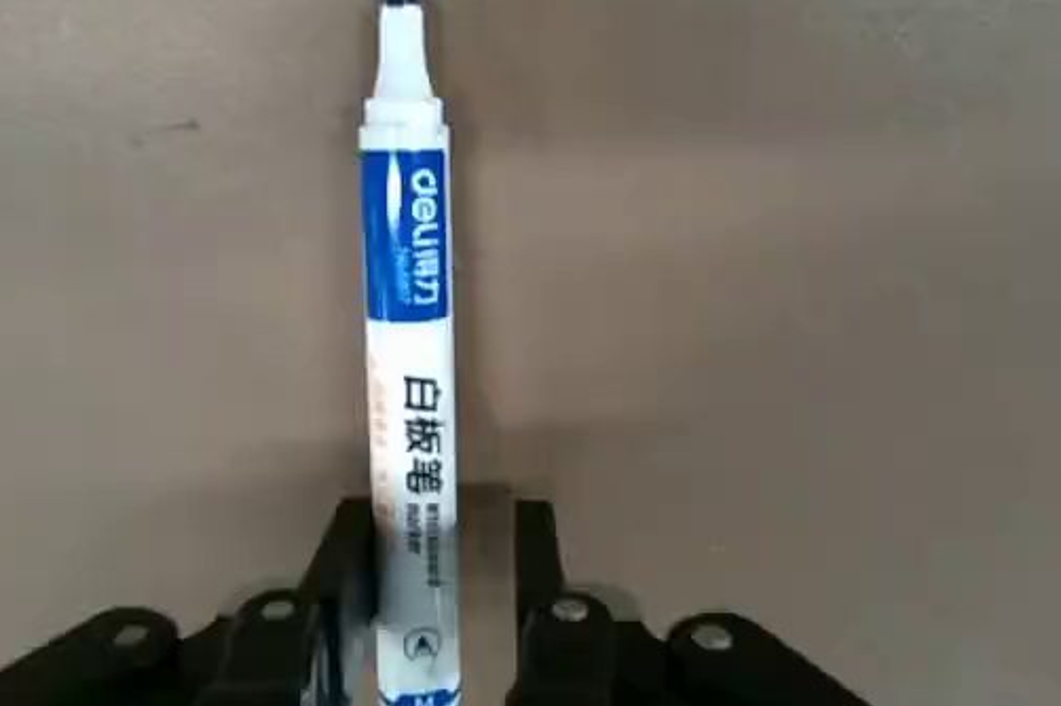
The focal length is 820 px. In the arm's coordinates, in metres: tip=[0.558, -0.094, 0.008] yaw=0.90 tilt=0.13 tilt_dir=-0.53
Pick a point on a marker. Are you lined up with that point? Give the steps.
Marker: pixel (406, 138)
Where the gripper would land: (448, 543)
Offset right in the image ≈ -0.005 m
Offset up in the image ≈ 0.077 m
Image right, in the arm's axes = (cos(yaw), sin(yaw)) = (cos(0.90), sin(0.90)) = (0.622, 0.783)
Image up, in the arm's axes = (-sin(yaw), cos(yaw)) = (-0.783, 0.622)
Move = offset right · image right + offset up · image up = -0.005 · (0.622, 0.783) + 0.077 · (-0.783, 0.622) = (-0.063, 0.044) m
New position = tip + move = (0.558, -0.094) + (-0.063, 0.044) = (0.495, -0.050) m
Distance to move = √((-0.063)² + 0.044²) = 0.077 m
Lined up (within 0.02 m)? 0.077 ≥ 0.02, so no
